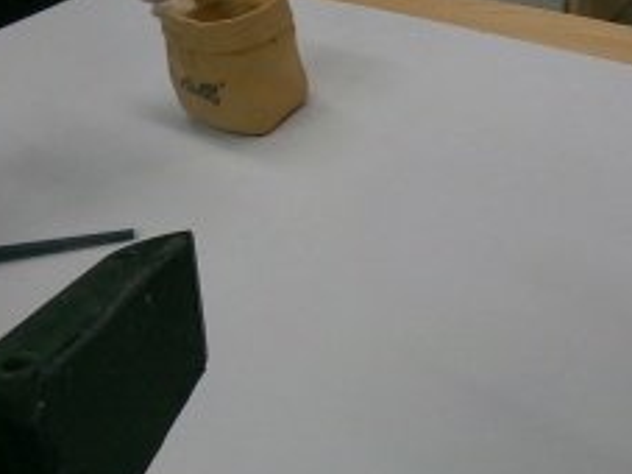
the holder at (x=235, y=51)/the spot at pixel (x=274, y=363) farther from lens:
the holder at (x=235, y=51)
estimated depth of the spot at pixel (x=302, y=202):
330mm
nearer the camera, the spot at pixel (x=207, y=302) or the spot at pixel (x=446, y=26):
the spot at pixel (x=207, y=302)
farther from lens, the spot at pixel (x=40, y=347) or the spot at pixel (x=594, y=138):
the spot at pixel (x=594, y=138)
